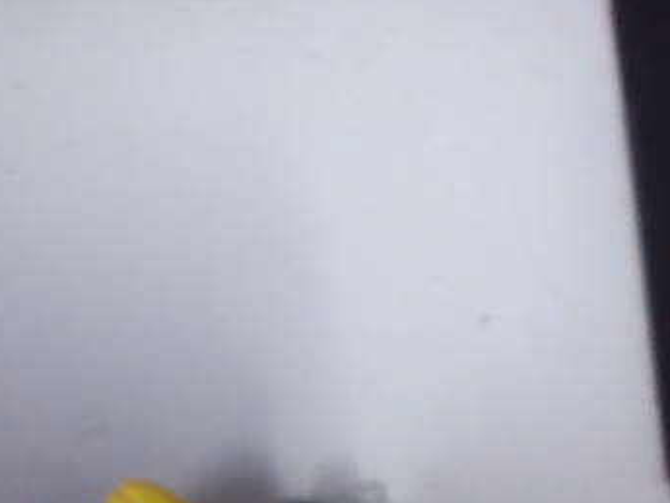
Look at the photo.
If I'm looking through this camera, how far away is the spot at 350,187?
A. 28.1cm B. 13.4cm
B
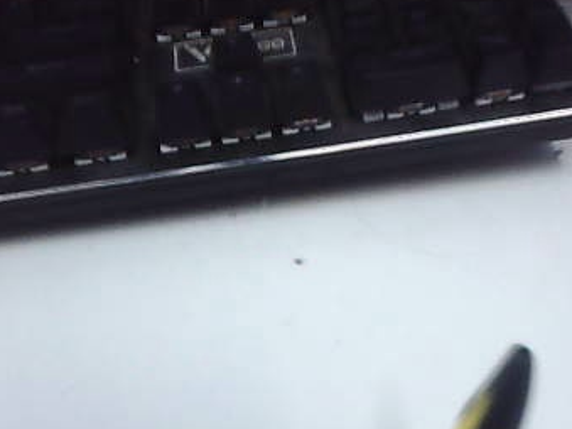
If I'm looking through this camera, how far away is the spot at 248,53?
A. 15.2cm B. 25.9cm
B
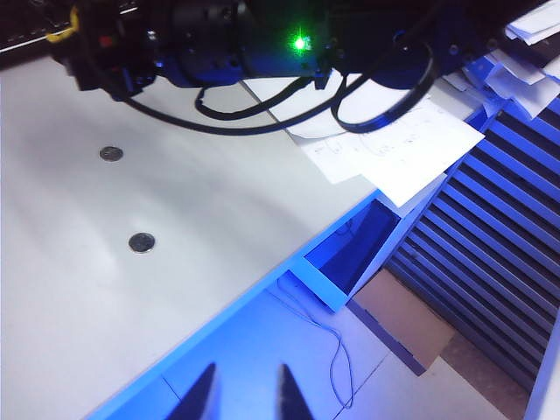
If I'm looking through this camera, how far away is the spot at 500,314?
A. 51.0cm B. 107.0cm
B
